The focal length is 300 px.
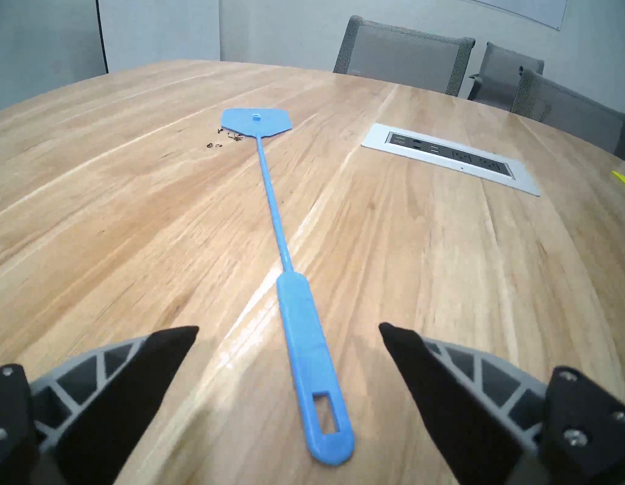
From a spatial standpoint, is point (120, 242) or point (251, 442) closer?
point (251, 442)

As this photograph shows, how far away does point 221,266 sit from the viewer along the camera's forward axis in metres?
0.203

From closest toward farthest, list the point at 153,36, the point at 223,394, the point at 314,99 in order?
the point at 223,394 < the point at 314,99 < the point at 153,36

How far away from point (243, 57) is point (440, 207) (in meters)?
3.089

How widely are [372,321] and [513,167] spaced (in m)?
0.405

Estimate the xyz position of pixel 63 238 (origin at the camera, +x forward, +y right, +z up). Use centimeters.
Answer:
(20.3, -19.6, 0.5)

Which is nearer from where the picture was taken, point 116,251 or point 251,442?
point 251,442

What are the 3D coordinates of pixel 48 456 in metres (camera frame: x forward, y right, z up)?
(0.041, -0.050, -0.041)

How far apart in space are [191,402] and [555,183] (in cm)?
54.7

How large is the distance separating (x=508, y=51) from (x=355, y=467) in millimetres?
2754

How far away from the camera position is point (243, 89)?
0.615 m

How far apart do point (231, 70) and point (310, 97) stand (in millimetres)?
338

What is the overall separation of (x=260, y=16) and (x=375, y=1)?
40.27 inches

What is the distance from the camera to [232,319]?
0.170 meters

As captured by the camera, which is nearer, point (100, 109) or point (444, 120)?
point (100, 109)

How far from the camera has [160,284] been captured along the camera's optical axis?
183 millimetres

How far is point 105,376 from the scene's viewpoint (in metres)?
0.066

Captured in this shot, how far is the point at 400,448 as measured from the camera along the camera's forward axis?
126mm

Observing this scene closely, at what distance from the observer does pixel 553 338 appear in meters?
0.187

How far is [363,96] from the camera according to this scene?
0.665m

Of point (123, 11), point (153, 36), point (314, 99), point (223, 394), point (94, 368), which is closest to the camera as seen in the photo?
point (94, 368)

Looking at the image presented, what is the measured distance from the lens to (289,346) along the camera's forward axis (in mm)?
158

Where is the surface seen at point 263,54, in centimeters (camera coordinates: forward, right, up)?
(264.7, -44.3, 177.1)
